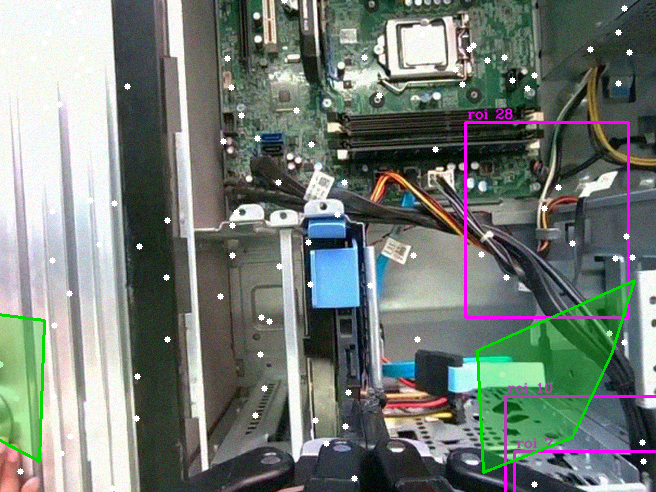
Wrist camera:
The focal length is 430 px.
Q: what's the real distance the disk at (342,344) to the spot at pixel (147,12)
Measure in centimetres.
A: 16.2 cm
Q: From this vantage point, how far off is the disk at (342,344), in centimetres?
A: 19.4 cm
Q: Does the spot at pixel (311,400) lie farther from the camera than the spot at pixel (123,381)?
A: no
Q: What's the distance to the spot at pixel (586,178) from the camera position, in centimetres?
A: 33.5 cm
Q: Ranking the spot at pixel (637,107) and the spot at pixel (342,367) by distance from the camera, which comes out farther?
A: the spot at pixel (637,107)
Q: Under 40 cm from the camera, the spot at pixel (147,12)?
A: yes
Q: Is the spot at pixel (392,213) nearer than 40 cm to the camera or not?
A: yes
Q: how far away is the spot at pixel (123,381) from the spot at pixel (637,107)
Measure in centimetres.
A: 47.2 cm
